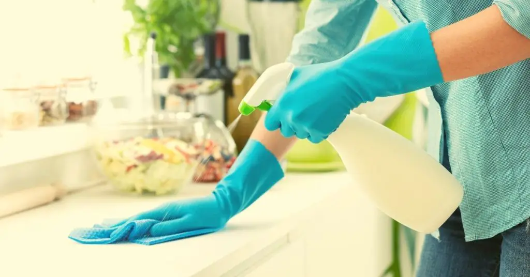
**Question:** Compute the depth of the wine bottle located at (240, 92) in camera coordinates.
**Answer:** 216 centimeters

**Question:** Tell me the distance from the viewpoint to the glass bowl located at (149, 150).
**Answer:** 177 centimeters

**Question:** which is deeper the spot at (99, 36) or the spot at (117, 147)
**Answer:** the spot at (99, 36)

